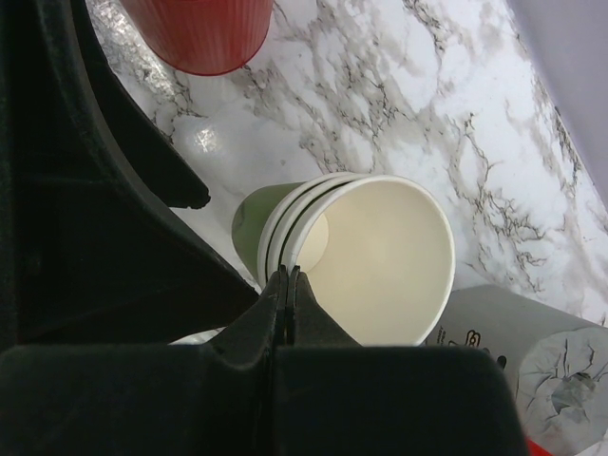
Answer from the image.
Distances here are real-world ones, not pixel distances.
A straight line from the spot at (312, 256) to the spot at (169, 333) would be 117 mm long.
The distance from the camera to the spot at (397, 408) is 30 mm.
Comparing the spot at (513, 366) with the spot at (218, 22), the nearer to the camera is the spot at (218, 22).
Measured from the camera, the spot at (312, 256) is 234 mm away.
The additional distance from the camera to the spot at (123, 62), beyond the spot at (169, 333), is 156 mm.
